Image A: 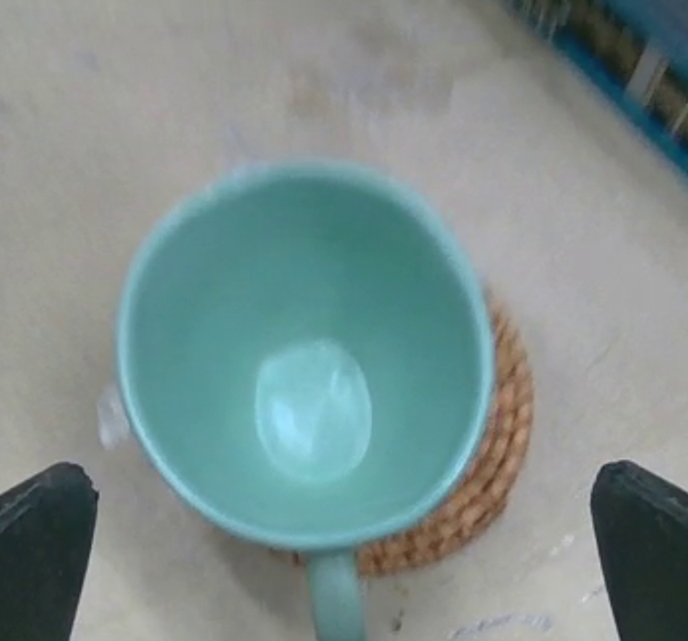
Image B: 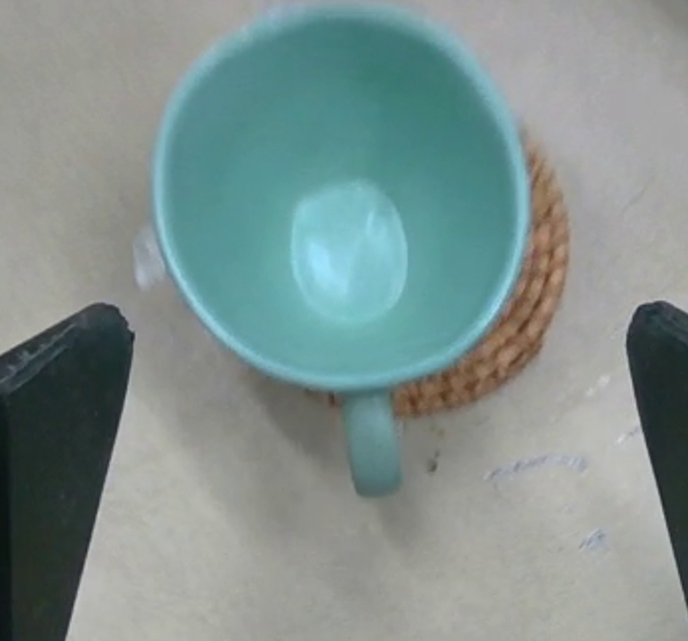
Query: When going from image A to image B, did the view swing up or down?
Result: down
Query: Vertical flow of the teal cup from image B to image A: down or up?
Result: down
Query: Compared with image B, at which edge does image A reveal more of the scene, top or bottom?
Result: top
